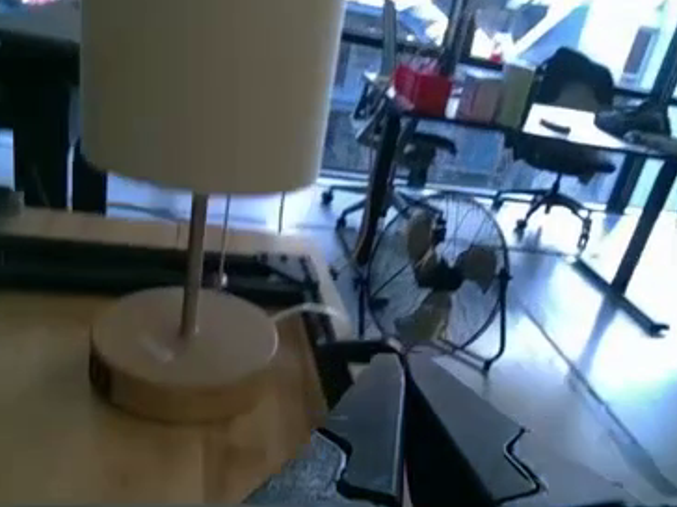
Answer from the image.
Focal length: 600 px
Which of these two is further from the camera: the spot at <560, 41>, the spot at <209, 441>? The spot at <560, 41>, it's more distant.
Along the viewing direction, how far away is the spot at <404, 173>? Approximately 337.3 cm.
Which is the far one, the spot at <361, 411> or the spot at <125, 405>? the spot at <125, 405>
